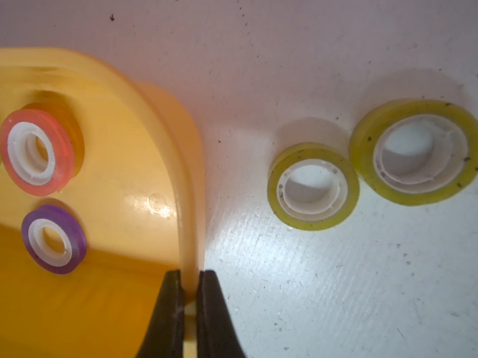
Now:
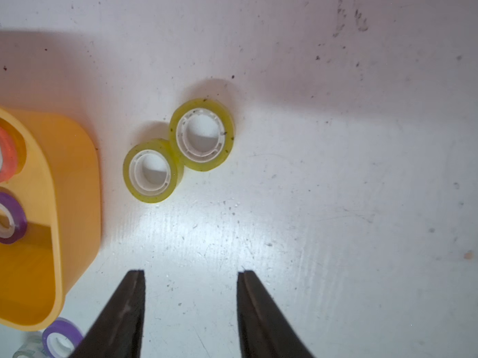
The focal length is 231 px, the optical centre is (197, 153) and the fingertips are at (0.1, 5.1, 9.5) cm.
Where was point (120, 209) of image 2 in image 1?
[234, 222]
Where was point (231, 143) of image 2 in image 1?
[473, 175]
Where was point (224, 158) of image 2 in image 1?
[450, 194]
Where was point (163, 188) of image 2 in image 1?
[326, 215]
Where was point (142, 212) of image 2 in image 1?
[265, 232]
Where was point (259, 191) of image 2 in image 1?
[464, 242]
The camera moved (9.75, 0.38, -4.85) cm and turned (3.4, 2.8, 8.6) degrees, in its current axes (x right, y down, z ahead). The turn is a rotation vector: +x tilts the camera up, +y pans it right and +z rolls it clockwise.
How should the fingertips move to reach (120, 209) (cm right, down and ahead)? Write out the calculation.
Same point in image 1: (234, 222)
Lens distortion: small
Without the rotation = (234, 222) rotated by (-3.4, -2.8, -8.6) degrees = (234, 231)
Disparity in x = 234 − 120 = 114 px
Pixels from centre = 234 − 197 = 37 px
Depth = (focal length × move right − pixels from centre × move ahead) / disparity = (231 × 9.75 − 37 × (-4.85)) / 114 = (2252.25 − (-179.45)) / 114 = 2431.7 / 114 = 21.3 cm
Right of the camera ≈ -7.1 cm
Down from the camera ≈ 4.8 cm
From the fingertips = (right, down, depth) − fingertips = (-7.1, 4.8, 21.3) − (0.1, 5.1, 9.5) = (-7.2, -0.3, 11.8) cm
Between the fingers? no
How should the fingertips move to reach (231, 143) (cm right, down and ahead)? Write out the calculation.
Same point in image 1: (473, 175)
Lens distortion: small
Without the rotation = (473, 175) rotated by (-3.4, -2.8, -8.6) degrees = (449, 149)
Disparity in x = 449 − 231 = 218 px
Pixels from centre = 449 − 197 = 252 px
Depth = (focal length × move right − pixels from centre × move ahead) / disparity = (231 × 9.75 − 252 × (-4.85)) / 218 = (2252.25 − (-1222.2)) / 218 = 3474.45 / 218 = 15.9 cm
Right of the camera = (x − centre x) × depth / focal length = (231 − 197) × 15.9 / 231 = 2.3 cm
Down from the camera = (y − centre y) × depth / focal length = (143 − 153) × 15.9 / 231 = -0.7 cm
From the fingertips = (right, down, depth) − fingertips = (2.3, -0.7, 15.9) − (0.1, 5.1, 9.5) = (2.2, -5.8, 6.4) cm
Between the fingers? no
